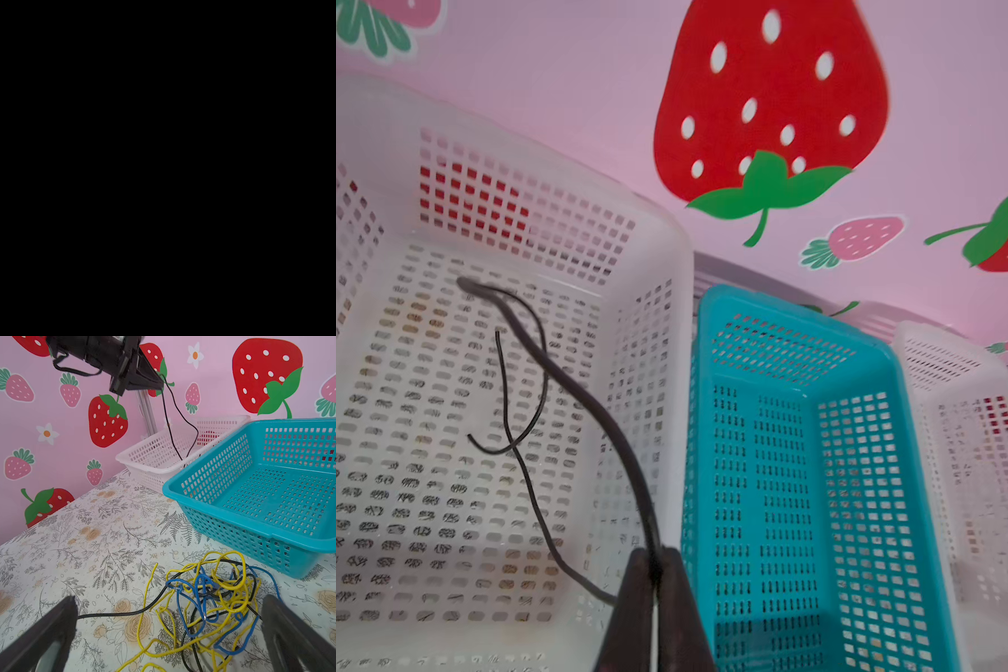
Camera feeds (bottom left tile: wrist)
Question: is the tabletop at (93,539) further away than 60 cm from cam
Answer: no

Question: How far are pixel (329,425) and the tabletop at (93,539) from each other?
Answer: I'd say 56.2 cm.

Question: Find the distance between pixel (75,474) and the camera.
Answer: Maybe 69.9 cm.

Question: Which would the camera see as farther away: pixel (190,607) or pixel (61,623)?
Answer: Pixel (190,607) is further away.

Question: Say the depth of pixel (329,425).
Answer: I'd estimate 37.8 cm.

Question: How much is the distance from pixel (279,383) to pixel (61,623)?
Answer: That's roughly 61.1 cm.

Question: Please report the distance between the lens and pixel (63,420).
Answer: That's 63.2 cm.

